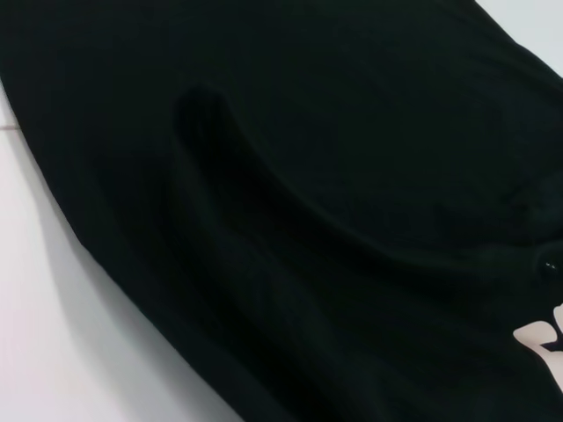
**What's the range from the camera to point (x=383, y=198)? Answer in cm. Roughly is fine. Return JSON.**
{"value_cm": 35}

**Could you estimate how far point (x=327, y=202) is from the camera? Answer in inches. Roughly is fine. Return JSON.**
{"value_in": 13}

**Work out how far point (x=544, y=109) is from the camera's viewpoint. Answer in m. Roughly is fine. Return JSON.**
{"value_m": 0.50}

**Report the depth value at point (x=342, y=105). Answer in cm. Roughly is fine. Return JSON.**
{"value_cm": 41}

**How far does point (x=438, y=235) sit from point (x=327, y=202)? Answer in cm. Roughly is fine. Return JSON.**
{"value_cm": 8}

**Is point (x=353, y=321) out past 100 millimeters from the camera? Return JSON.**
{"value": true}

